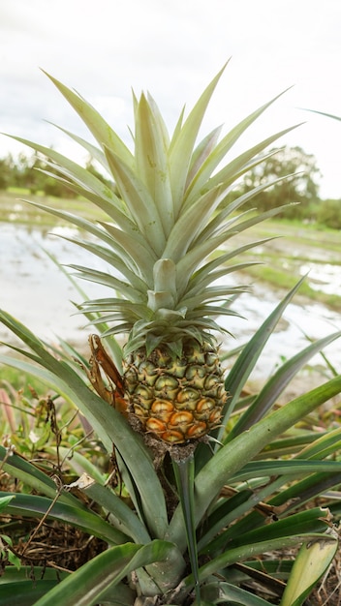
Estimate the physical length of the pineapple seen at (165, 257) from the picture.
33.8 cm
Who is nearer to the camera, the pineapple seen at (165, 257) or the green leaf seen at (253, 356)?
the pineapple
